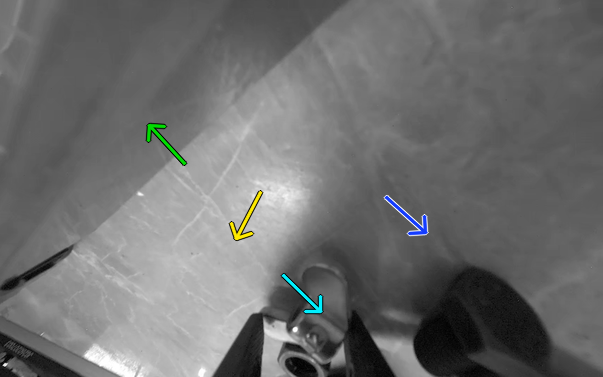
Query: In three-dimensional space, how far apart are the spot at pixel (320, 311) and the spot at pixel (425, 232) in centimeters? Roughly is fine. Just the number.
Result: 4
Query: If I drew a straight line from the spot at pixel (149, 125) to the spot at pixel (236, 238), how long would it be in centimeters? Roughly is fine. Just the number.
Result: 5
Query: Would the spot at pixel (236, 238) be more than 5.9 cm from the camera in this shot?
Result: Yes
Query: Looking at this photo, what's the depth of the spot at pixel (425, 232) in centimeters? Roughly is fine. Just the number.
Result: 7
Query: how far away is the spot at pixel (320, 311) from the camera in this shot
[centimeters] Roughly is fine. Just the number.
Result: 8
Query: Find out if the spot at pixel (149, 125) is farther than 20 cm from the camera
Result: No
